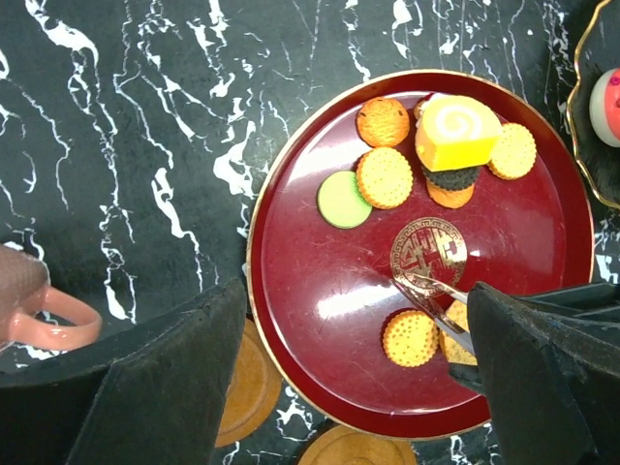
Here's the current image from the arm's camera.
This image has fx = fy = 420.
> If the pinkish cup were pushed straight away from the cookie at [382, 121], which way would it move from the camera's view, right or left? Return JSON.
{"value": "left"}
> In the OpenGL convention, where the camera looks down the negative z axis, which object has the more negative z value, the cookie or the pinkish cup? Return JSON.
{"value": "the cookie"}
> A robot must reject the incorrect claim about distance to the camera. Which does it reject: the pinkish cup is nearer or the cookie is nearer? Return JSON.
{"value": "the cookie is nearer"}
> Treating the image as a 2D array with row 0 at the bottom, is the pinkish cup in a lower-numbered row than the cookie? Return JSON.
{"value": "yes"}
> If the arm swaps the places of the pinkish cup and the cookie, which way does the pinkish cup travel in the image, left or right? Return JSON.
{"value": "right"}
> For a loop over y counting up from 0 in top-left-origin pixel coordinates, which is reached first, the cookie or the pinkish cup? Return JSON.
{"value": "the cookie"}
